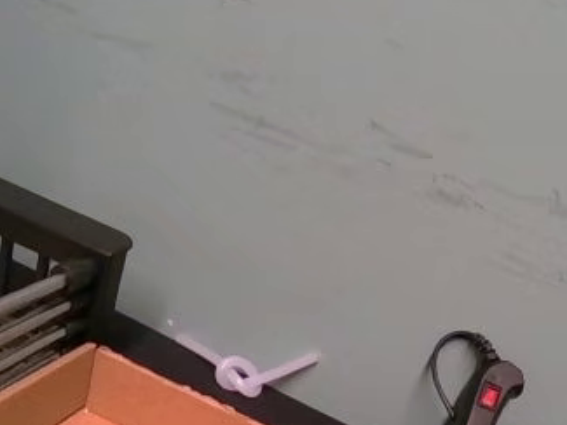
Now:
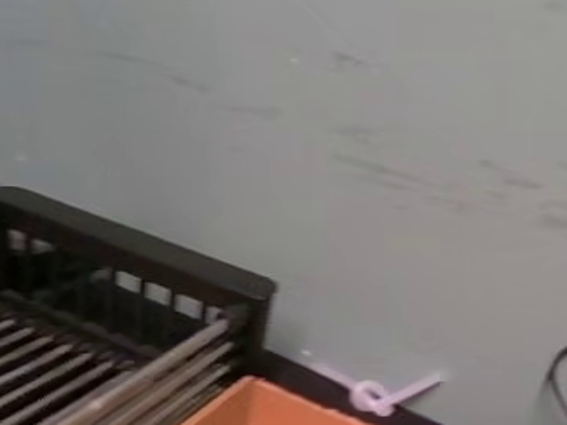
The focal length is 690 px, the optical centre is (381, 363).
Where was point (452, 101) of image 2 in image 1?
[344, 55]
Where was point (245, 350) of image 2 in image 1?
[89, 313]
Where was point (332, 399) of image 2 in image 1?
[192, 375]
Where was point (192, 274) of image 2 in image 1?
[30, 219]
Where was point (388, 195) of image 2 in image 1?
[268, 153]
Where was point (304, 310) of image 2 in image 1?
[169, 275]
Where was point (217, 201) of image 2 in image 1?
[74, 142]
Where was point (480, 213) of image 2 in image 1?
[367, 182]
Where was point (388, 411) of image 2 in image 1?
[255, 392]
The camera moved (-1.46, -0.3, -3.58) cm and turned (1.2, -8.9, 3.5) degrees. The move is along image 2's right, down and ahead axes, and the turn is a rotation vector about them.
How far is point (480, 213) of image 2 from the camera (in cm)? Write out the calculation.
In image 1: (367, 182)
Lens distortion: small
Without the rotation = (367, 182) rotated by (-1.2, 8.9, -3.5) degrees = (464, 194)
Disparity in y = 194 - 213 = -19 px
Pixels from centre = 194 - 363 = -169 px
Depth = (focal length * move down - pixels from centre * move ahead) / disparity = (690 * (-0.3) - (-169) * (-3.58)) / (-19) = (-207 - 605.02) / (-19) = -812.02 / (-19) = 42.7 cm
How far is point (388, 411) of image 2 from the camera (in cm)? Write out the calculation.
In image 1: (255, 392)
Lens distortion: small
Without the rotation = (255, 392) rotated by (-1.2, 8.9, -3.5) degrees = (366, 410)
Disparity in x = 366 - 388 = -22 px
Pixels from centre = 366 - 381 = -15 px
Depth = (focal length * move right - pixels from centre * move ahead) / disparity = (690 * (-1.46) - (-15) * (-3.58)) / (-22) = (-1007.4 - 53.7) / (-22) = -1061.1 / (-22) = 48.2 cm
